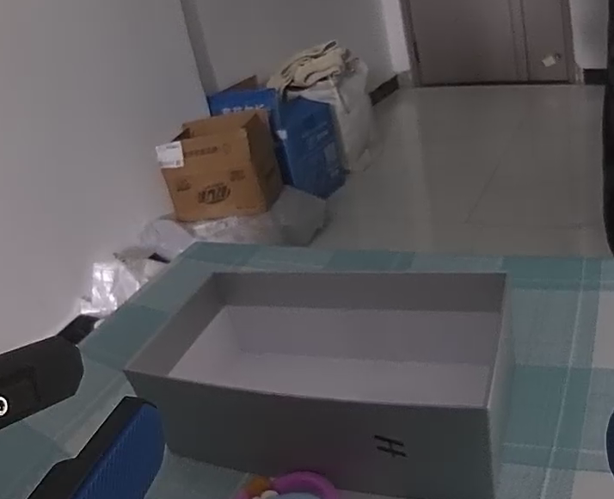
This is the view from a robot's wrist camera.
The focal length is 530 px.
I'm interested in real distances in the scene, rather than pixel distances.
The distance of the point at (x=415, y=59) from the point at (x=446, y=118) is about 0.7 m.
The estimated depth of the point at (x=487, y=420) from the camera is 0.2 m.
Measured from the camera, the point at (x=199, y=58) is 1.5 m away.
